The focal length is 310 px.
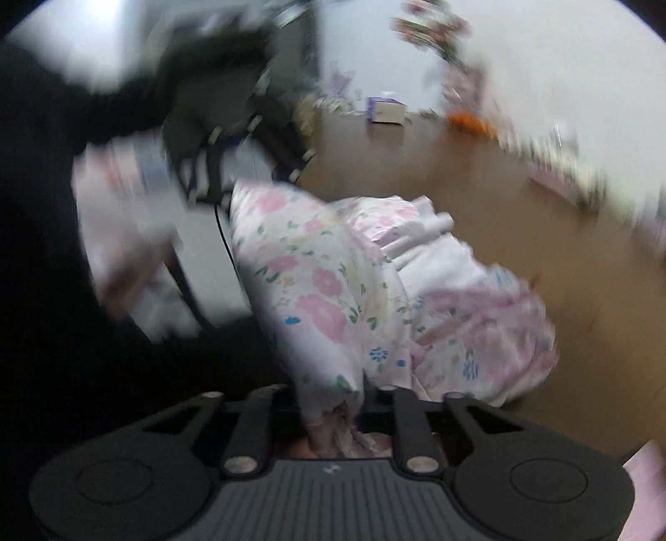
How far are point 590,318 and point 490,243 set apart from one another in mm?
134

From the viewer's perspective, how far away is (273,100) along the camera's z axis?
0.274m

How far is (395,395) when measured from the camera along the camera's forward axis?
92 millimetres

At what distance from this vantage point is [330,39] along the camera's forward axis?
1.926 metres

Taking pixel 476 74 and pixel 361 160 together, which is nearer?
pixel 361 160

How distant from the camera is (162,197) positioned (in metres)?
2.207

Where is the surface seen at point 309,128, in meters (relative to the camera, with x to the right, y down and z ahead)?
(-0.046, -0.391, 0.627)

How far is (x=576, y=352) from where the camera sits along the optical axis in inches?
7.12

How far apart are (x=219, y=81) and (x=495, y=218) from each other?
34.6 centimetres

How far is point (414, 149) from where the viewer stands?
54.7 centimetres

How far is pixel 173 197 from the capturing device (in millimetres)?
2168

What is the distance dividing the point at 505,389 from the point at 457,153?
1.843 ft

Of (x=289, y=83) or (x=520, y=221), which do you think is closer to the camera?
(x=520, y=221)

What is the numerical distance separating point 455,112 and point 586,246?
0.727 meters

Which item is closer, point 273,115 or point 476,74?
point 273,115

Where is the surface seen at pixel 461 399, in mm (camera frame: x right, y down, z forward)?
(40, 30, 85)

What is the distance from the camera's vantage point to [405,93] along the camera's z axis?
1.250 meters

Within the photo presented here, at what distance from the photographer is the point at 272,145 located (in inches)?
11.10

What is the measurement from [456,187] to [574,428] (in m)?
0.367

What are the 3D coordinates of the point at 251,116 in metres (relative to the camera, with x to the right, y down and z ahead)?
(-0.079, -0.187, 0.267)

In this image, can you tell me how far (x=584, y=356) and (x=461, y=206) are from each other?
0.246 m

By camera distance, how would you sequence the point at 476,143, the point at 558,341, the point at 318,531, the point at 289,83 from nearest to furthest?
1. the point at 318,531
2. the point at 558,341
3. the point at 476,143
4. the point at 289,83

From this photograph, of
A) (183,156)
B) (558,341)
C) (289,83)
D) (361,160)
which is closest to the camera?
(558,341)
